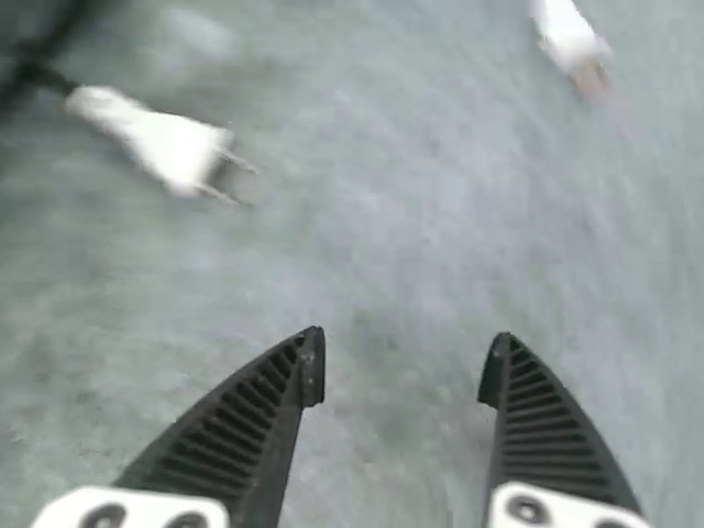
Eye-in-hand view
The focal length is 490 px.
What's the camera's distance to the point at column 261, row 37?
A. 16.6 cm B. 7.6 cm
A

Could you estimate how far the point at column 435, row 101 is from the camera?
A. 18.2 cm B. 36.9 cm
A

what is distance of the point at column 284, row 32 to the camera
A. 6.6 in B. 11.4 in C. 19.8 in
A

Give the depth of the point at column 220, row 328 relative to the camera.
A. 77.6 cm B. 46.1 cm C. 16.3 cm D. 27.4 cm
C

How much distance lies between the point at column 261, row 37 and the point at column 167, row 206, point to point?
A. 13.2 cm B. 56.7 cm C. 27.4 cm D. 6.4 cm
D

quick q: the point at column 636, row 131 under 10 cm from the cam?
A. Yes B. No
B

